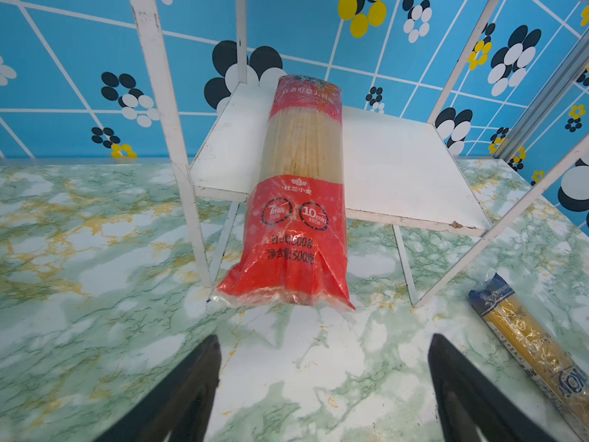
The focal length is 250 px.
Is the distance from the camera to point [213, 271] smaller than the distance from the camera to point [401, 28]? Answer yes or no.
Yes
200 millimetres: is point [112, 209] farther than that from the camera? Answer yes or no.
Yes
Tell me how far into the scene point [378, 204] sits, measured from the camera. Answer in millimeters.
224
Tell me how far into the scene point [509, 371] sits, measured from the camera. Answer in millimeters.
300
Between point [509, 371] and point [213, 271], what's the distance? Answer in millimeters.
403
